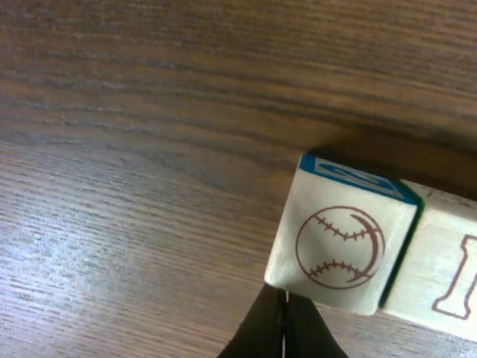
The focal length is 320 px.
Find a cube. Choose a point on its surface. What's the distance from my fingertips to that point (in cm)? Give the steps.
Where the fingertips would meet: at (281, 296), depth ≈ 9.5 cm
Cube: at (350, 209), depth ≈ 7.3 cm
Forward = object depth - fingertip depth = 7.3 - 9.5 = -2.2 cm
Right of the fingertips ≈ 1.6 cm
Down from the fingertips ≈ -2.8 cm
Distance = sqrt(forward^2 + right^2 + down^2) = sqrt((-2.2)^2 + 1.6^2 + (-2.8)^2) = 3.9 cm
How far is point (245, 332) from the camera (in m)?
0.063
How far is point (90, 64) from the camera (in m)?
0.105
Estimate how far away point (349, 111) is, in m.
0.099
